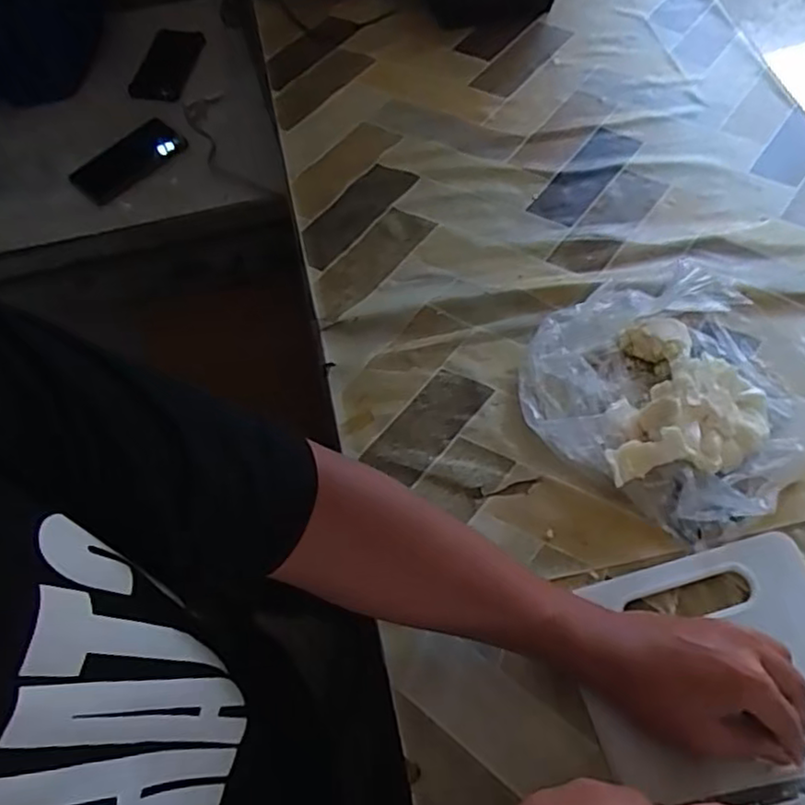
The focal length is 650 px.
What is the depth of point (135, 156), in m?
0.95
